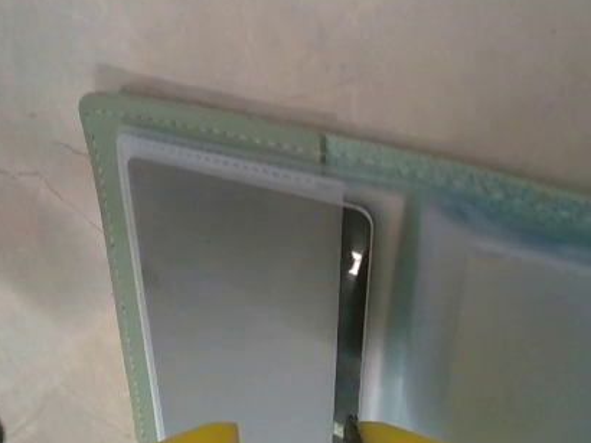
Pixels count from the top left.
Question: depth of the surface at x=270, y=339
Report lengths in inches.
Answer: Roughly 4.4 in

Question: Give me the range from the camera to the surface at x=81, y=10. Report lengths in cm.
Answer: Roughly 11.7 cm

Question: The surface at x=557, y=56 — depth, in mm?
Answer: Roughly 71 mm

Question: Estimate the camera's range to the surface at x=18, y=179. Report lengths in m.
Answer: Roughly 0.158 m

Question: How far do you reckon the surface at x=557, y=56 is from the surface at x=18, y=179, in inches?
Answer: Roughly 5.6 in

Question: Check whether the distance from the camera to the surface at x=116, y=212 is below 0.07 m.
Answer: No

